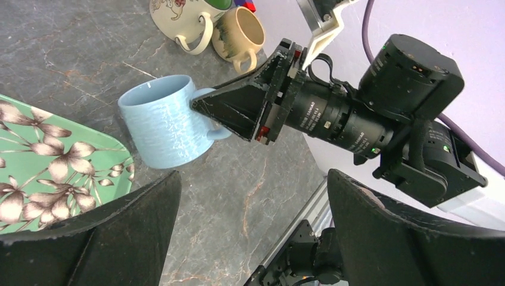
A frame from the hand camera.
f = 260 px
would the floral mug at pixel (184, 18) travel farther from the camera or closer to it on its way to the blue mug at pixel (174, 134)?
closer

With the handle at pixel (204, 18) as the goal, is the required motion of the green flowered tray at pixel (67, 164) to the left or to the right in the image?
right

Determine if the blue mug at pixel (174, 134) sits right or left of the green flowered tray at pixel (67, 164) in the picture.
right

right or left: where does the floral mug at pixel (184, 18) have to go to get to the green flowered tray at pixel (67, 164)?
left

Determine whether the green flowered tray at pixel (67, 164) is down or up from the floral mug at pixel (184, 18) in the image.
down

